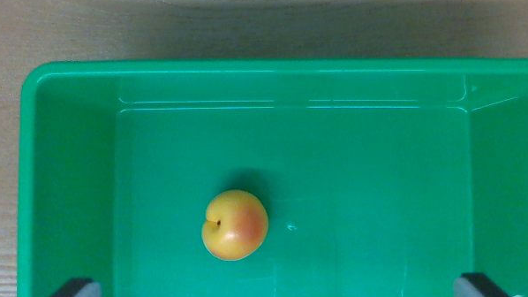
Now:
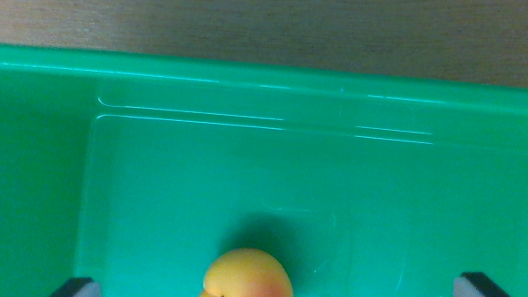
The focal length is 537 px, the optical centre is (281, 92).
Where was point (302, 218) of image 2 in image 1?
[271, 168]
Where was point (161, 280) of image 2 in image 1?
[176, 222]
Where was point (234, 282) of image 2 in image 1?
[226, 210]
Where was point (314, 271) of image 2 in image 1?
[283, 204]
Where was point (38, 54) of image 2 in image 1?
[88, 66]
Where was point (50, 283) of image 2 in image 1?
[99, 228]
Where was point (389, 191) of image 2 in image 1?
[330, 143]
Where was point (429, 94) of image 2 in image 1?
[329, 67]
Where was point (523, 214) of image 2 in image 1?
[423, 149]
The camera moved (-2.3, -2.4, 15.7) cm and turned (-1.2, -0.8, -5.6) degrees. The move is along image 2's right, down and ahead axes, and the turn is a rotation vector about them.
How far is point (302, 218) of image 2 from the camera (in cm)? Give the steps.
In image 1: (271, 168)
Lens distortion: small
Corrected for the turn = (271, 168) rotated by (1.2, 0.8, 5.6) degrees = (272, 156)
Disparity in y = 156 - 218 = -62 px
Pixels from centre = 156 - 92 = 64 px
Depth = (focal length * move down - pixels from centre * move ahead) / disparity = (537 * (-2.4) - 64 * 15.7) / (-62) = (-1288.8 - 1004.8) / (-62) = -2293.6 / (-62) = 37.0 cm
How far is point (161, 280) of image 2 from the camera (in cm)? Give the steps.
In image 1: (176, 222)
Lens distortion: small
Corrected for the turn = (176, 222) rotated by (1.2, 0.8, 5.6) degrees = (173, 199)
Disparity in y = 199 - 280 = -81 px
Pixels from centre = 199 - 92 = 107 px
Depth = (focal length * move down - pixels from centre * move ahead) / disparity = (537 * (-2.4) - 107 * 15.7) / (-81) = (-1288.8 - 1679.9) / (-81) = -2968.7 / (-81) = 36.7 cm
